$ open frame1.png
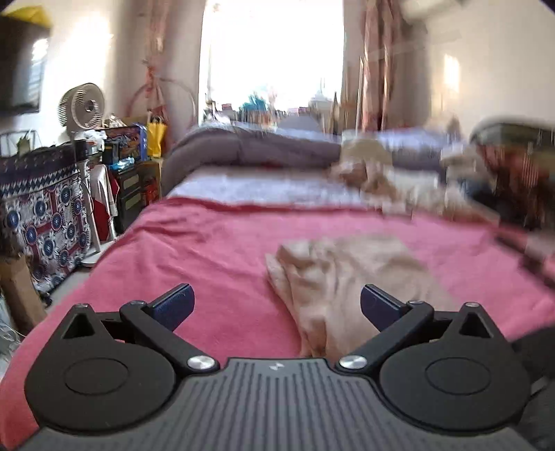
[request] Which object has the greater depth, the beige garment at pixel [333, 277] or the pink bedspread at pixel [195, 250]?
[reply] pink bedspread
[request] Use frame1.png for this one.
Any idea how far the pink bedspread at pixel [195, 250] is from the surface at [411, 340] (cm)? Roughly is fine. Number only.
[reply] 32
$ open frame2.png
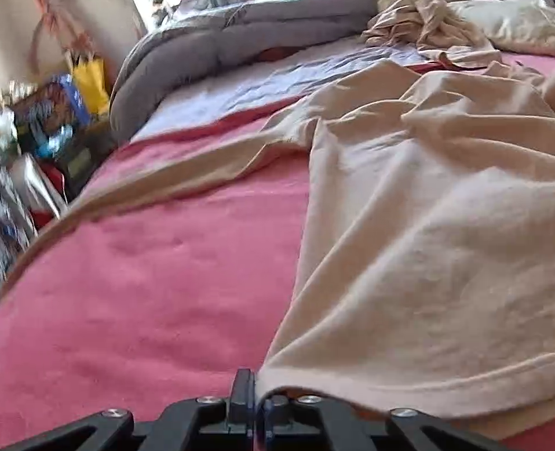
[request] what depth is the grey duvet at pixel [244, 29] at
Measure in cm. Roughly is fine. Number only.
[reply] 103
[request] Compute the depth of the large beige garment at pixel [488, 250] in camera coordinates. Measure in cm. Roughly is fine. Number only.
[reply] 17
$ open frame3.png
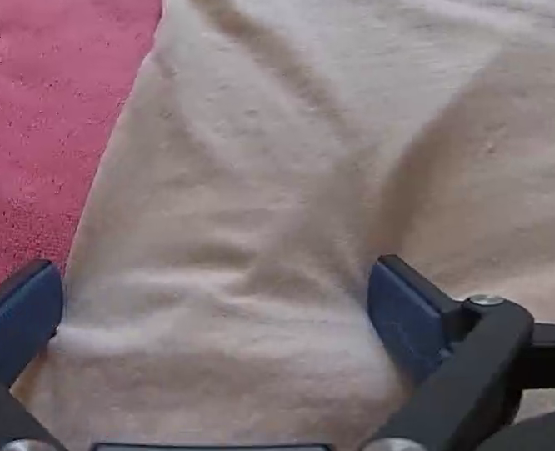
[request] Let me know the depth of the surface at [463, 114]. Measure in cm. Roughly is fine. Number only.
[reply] 18
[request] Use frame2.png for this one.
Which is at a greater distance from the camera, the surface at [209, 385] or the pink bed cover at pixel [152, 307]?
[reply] pink bed cover at pixel [152, 307]
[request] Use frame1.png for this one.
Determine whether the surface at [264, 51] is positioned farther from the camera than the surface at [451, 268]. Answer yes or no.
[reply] yes
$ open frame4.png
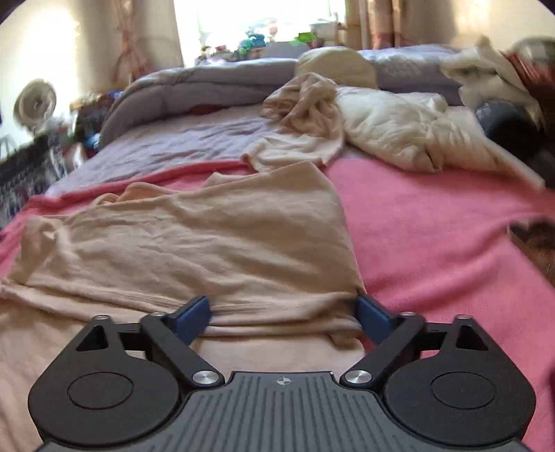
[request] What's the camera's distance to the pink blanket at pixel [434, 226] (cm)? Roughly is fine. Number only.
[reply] 20
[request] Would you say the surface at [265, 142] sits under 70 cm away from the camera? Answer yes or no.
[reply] yes
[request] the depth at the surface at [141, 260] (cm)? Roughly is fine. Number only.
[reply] 17
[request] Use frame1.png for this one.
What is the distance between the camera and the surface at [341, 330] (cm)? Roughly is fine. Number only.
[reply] 20
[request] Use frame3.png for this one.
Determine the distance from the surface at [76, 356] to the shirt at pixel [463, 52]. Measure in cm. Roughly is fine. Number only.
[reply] 16
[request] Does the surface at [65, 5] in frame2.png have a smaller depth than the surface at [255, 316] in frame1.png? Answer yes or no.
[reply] no
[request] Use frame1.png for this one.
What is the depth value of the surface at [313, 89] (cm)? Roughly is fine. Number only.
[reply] 286
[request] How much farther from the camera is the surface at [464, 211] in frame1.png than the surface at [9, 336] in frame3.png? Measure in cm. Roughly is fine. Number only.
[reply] 55
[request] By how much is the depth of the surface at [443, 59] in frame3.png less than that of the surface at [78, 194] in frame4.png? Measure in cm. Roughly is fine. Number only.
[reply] 11
